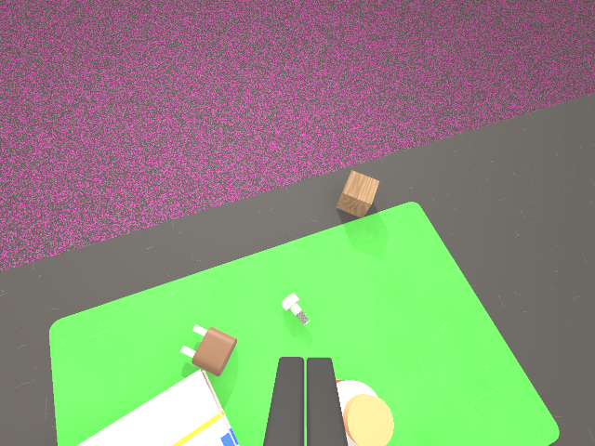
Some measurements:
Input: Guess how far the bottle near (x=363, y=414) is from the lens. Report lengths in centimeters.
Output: Around 20.0 centimeters.
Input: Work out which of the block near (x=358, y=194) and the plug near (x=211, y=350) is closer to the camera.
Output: Pretty sure it's the plug.
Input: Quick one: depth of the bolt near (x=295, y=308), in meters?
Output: The depth is 0.337 meters.
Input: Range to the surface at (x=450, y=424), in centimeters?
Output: About 31.6 centimeters from the camera.
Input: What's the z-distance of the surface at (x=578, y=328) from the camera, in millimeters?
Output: Maybe 375 millimeters.
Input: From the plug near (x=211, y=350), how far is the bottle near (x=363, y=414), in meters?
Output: About 0.164 meters.
